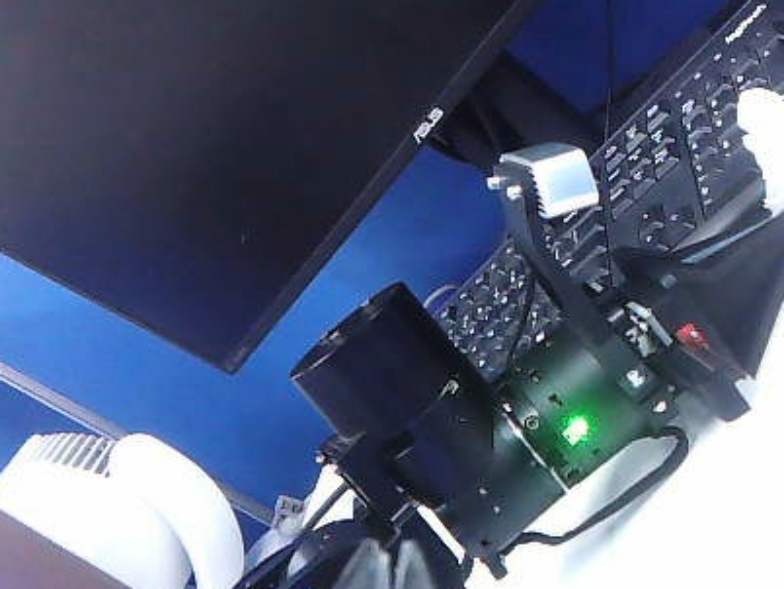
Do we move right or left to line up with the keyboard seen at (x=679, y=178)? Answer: That's right.
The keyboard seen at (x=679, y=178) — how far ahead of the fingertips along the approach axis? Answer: Close to 36.3 centimeters.
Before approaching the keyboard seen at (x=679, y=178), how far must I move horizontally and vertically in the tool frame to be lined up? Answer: You'd move 11.5 centimeters right and 15.7 centimeters down.
